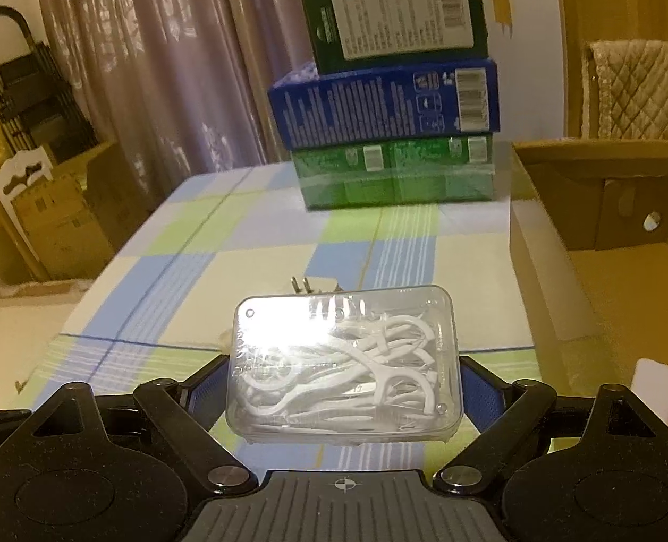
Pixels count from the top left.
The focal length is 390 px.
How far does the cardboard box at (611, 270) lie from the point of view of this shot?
Its depth is about 34.2 centimetres.

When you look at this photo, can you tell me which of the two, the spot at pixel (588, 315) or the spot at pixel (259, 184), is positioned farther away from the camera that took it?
The spot at pixel (259, 184), it's more distant.

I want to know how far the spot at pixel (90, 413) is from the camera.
Depth: 6.8 centimetres.

